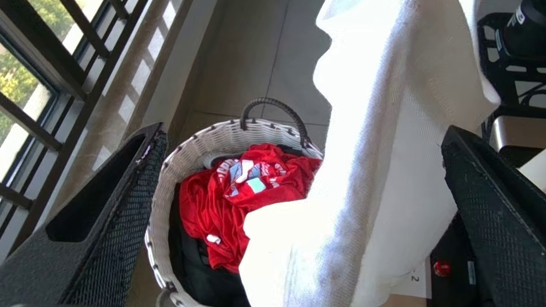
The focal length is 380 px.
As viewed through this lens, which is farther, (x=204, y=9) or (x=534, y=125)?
(x=204, y=9)

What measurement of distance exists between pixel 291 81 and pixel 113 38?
0.53m

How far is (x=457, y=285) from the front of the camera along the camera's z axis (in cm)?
65.1

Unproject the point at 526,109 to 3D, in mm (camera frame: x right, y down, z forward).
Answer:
(380, -67, 560)

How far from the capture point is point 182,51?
1109 millimetres

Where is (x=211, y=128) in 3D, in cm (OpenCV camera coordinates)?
(-12.1, -5.1, 75.1)

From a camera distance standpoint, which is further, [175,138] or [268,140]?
[175,138]

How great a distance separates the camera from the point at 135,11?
952 mm

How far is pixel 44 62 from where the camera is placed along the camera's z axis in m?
0.74

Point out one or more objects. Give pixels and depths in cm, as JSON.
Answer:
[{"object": "red garment", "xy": [240, 195], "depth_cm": 67.1}]

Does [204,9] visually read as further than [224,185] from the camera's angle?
Yes

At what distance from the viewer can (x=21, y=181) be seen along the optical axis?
0.74 m

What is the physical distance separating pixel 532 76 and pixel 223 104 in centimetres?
80.9

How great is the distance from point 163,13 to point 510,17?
2.655 ft

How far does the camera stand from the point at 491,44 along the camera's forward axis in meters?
0.62

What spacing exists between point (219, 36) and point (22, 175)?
2.622ft

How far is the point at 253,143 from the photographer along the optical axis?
784 mm

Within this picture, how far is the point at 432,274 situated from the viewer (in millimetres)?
661
